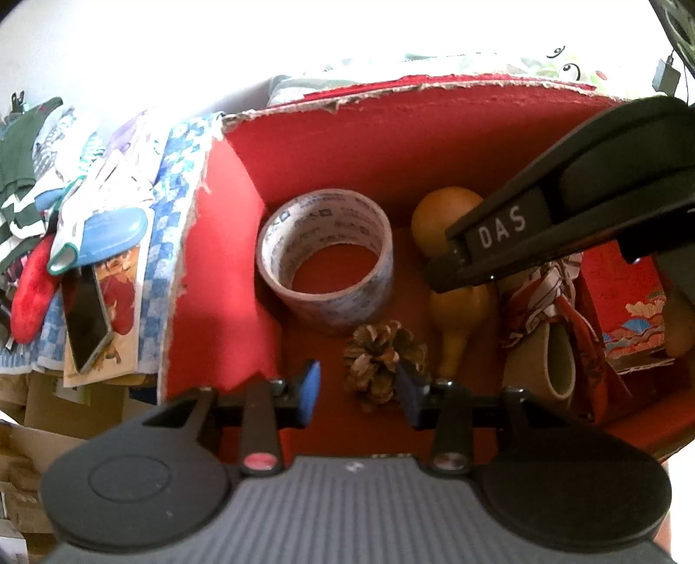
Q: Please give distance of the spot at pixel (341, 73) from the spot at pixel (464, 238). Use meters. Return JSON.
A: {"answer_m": 0.418}
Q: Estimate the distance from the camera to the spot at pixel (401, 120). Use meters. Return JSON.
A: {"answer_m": 0.164}
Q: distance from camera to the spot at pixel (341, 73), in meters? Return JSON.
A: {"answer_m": 0.387}
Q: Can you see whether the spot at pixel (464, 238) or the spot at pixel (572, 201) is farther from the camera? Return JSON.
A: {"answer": "spot at pixel (464, 238)"}
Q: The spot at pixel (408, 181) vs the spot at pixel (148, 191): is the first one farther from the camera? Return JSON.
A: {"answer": false}
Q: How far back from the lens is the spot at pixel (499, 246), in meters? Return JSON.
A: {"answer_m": 0.078}
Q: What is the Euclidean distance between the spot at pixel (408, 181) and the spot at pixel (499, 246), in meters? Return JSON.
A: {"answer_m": 0.146}
